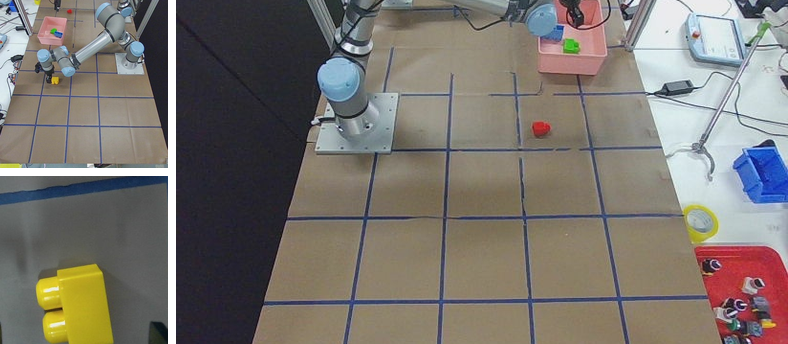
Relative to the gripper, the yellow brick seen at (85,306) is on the right.
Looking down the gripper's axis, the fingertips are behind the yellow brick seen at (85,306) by 0.037 m.
